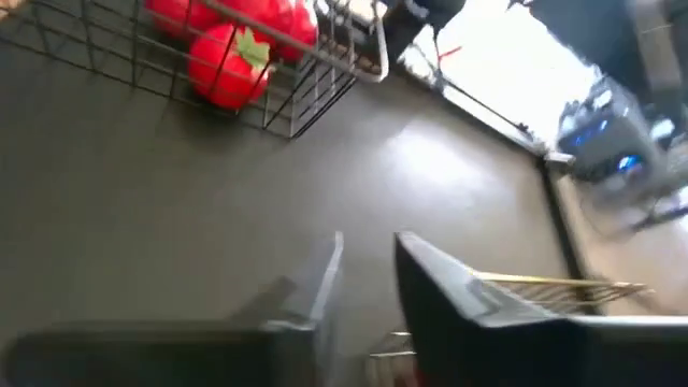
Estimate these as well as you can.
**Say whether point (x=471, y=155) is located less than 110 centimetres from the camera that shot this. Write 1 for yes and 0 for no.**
1

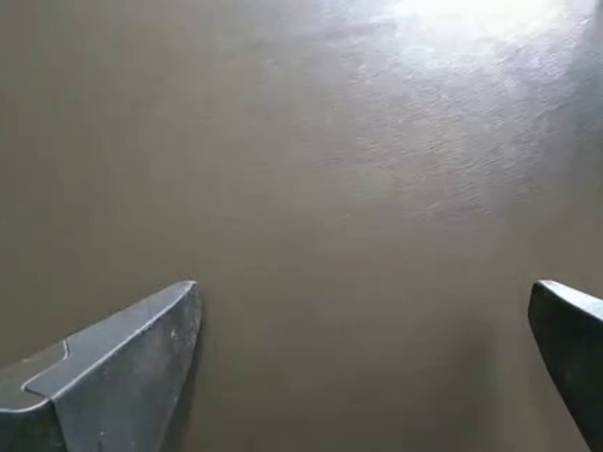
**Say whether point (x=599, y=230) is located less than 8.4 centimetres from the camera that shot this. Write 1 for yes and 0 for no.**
0

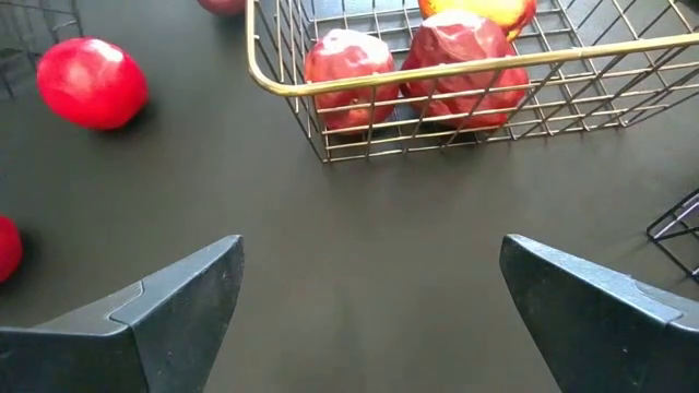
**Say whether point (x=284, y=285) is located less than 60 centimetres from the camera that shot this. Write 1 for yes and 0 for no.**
1

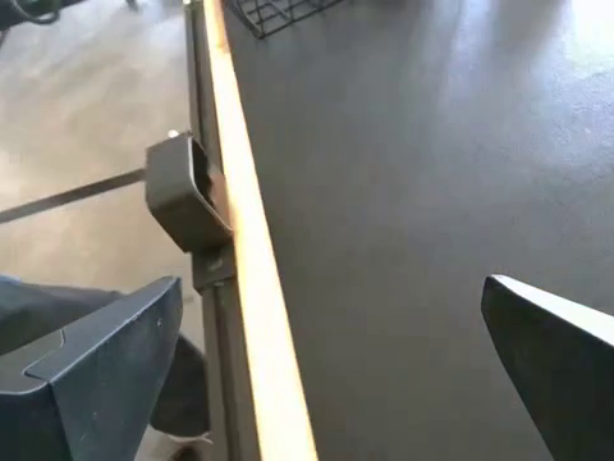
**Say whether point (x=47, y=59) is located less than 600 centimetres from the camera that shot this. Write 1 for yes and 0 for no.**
1

